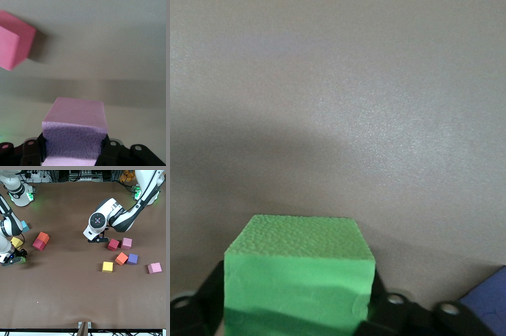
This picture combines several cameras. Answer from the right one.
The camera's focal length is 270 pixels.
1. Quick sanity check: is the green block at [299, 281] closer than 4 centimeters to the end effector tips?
no
